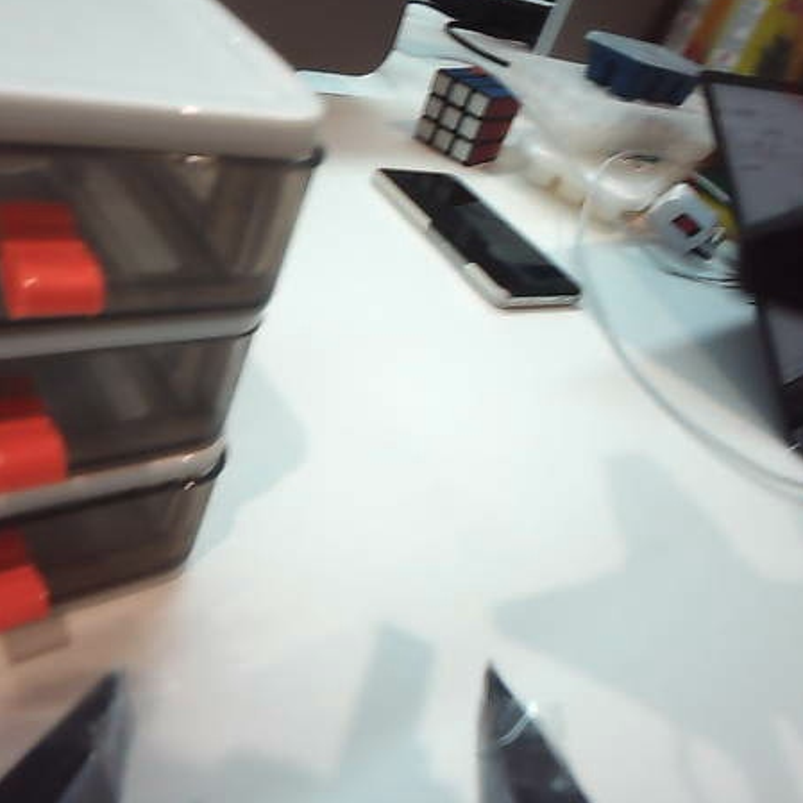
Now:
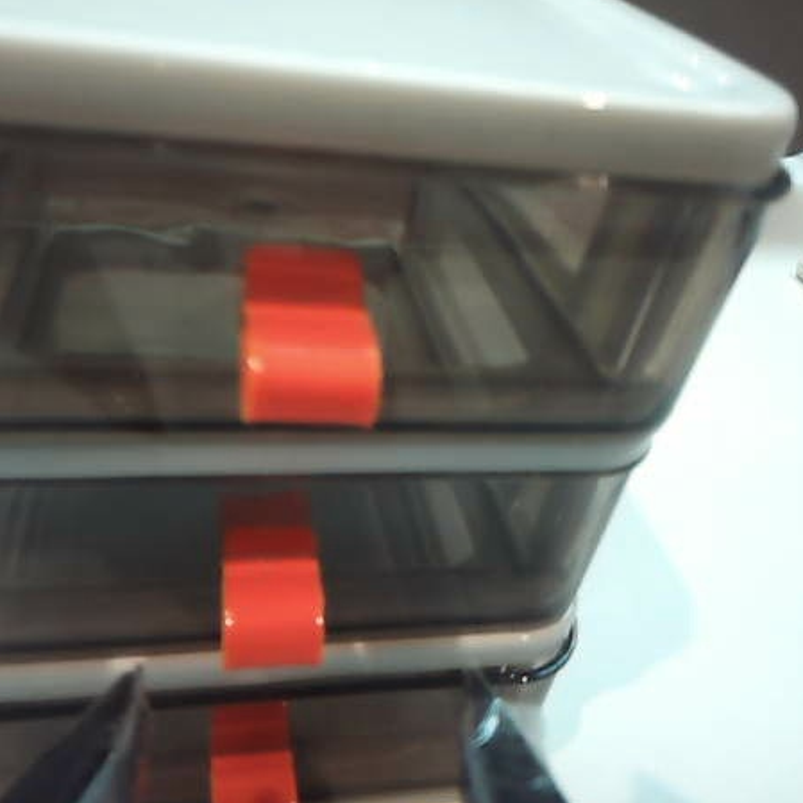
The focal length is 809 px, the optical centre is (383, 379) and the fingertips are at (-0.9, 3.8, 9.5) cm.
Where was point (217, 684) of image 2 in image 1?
out of view
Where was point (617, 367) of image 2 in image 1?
[239, 267]
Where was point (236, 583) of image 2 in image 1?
out of view
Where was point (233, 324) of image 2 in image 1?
out of view
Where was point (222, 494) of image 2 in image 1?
out of view
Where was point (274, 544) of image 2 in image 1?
[15, 409]
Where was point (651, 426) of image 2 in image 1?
[263, 303]
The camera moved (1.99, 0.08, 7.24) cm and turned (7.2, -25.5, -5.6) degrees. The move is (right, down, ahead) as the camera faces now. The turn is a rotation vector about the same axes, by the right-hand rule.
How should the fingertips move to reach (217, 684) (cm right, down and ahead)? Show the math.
In image 1: out of view, so can't triangulate
Depth ≈ 14.8 cm
Right of the camera = (x - centre x) * depth / focal length = (217 - 383) * 14.8 / 809 = -3.0 cm
Down from the camera = (y - centre y) * depth / focal length = (684 - 379) * 14.8 / 809 = 5.6 cm
From the fingertips = (right, down, depth) - fingertips = (-3.0, 5.6, 14.8) - (-0.9, 3.8, 9.5) = (-2.1, 1.8, 5.3) cm
Between the fingers? no
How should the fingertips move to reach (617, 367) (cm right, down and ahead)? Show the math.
In image 1: (239, 267)
Lens distortion: small
Without the rotation = (239, 267) rotated by (-7.2, 25.5, 5.6) degrees = (612, 374)
Parallax in y = 374 - 367 = 7 px, too small to triangulate
Depth ≈ 12.6 cm
Right of the camera = (x - centre x) * depth / focal length = (617 - 383) * 12.6 / 809 = 3.6 cm
Down from the camera = (y - centre y) * depth / focal length = (367 - 379) * 12.6 / 809 = -0.2 cm
From the fingertips = (right, down, depth) - fingertips = (3.6, -0.2, 12.6) - (-0.9, 3.8, 9.5) = (4.5, -4.0, 3.1) cm
Between the fingers? no
